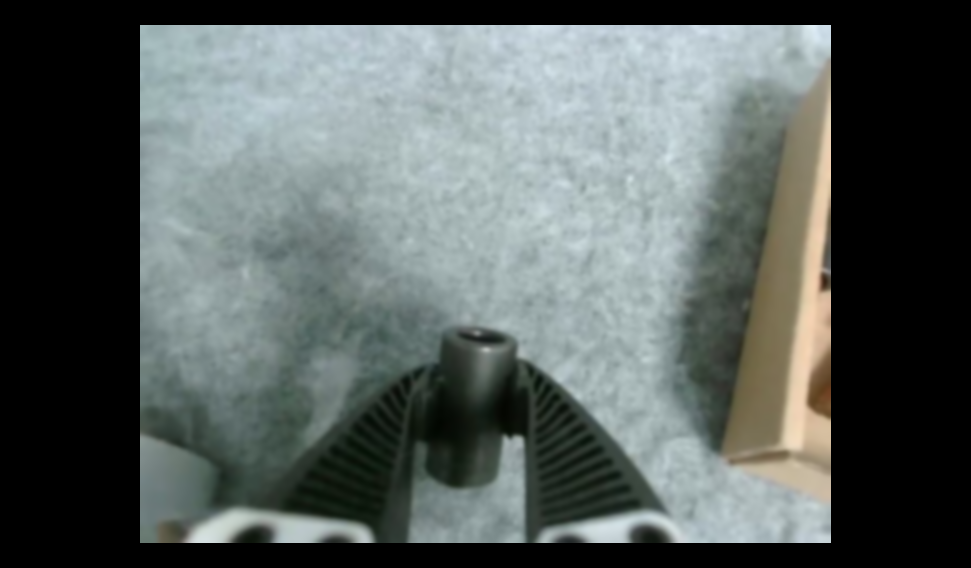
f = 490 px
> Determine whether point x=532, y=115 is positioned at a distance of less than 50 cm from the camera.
yes
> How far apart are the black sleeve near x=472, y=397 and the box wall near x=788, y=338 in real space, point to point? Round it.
9 cm
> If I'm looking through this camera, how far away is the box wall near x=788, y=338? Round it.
14 cm
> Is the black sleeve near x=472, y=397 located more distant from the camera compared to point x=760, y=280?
no
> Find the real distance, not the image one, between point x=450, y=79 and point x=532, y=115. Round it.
4 cm
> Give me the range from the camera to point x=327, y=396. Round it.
17 cm
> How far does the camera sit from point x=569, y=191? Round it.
20 cm
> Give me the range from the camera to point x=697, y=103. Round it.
22 cm
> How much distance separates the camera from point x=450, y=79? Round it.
23 cm
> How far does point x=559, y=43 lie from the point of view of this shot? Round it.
24 cm
